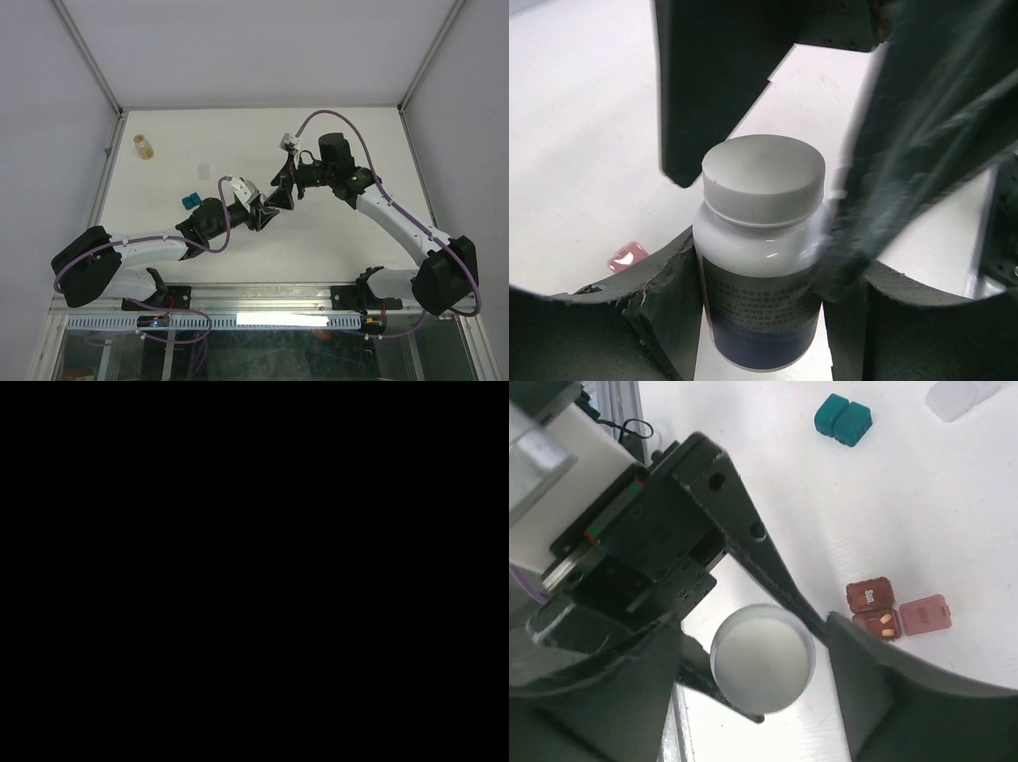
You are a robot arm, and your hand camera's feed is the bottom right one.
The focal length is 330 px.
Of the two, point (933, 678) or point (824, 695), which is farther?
point (824, 695)

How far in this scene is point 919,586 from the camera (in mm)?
312

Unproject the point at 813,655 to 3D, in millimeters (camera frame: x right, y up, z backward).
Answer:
(20, -34, -135)

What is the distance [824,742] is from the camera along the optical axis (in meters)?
0.302

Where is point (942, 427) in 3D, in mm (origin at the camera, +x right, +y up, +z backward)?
(187, 150, -349)

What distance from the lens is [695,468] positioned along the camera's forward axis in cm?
12.4

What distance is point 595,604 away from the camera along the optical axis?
12.9 cm

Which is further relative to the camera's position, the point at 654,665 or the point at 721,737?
the point at 721,737

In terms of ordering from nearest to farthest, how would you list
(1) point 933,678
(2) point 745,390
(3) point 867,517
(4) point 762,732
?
1. (1) point 933,678
2. (4) point 762,732
3. (3) point 867,517
4. (2) point 745,390

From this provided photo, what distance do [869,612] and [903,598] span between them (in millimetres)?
39

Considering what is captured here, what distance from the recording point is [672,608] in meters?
0.188

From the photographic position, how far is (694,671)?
0.513 feet

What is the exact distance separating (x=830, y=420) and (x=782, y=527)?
13.2cm

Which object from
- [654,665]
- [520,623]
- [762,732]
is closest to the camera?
[654,665]

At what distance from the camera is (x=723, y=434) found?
1.518 ft

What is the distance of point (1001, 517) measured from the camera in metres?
0.304

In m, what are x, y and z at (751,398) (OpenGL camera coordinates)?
(-0.017, 0.241, -0.464)

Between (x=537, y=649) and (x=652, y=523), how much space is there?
0.493m

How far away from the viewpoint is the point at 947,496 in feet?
1.073

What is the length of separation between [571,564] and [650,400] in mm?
518

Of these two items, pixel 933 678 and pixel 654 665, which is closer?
pixel 933 678

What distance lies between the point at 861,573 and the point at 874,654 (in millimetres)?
251

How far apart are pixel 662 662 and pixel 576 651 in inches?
1.55
